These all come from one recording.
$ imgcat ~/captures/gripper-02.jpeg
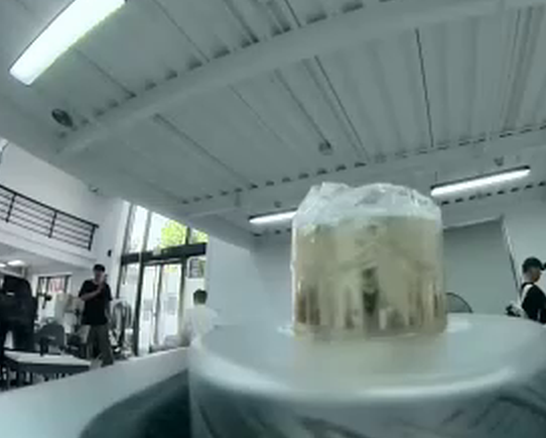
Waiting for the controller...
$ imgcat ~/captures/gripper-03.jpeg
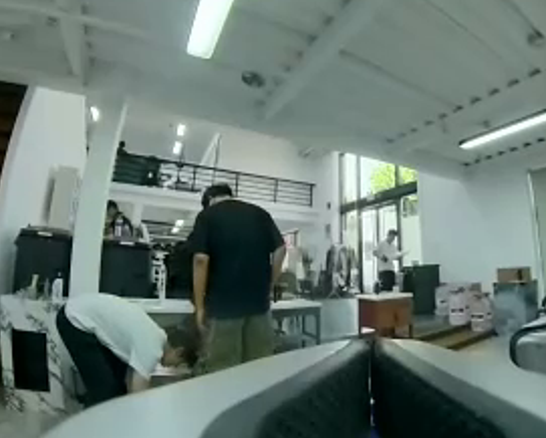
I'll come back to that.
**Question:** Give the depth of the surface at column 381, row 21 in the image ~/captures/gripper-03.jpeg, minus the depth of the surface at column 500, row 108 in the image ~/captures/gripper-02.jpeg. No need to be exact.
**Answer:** -0.3 meters

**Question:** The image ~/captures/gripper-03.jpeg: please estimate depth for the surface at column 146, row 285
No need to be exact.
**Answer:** 3.2 meters

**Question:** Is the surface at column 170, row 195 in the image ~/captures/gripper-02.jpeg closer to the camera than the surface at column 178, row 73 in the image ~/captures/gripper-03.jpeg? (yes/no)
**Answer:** no

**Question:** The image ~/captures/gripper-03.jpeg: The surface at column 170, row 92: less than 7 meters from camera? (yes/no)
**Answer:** yes

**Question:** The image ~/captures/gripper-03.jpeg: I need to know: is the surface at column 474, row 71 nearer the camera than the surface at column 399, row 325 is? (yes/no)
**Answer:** yes

